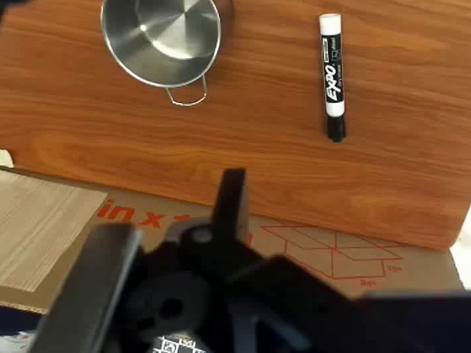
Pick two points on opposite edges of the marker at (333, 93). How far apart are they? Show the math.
Real span ≈ 12.1 cm
Edge pixels: (329, 13), (336, 141)
Span in the image = √((336 − 329)² + (141 − 13)²) = 128 px
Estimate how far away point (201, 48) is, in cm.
45.2
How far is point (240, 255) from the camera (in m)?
0.108
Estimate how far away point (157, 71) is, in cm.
41.7
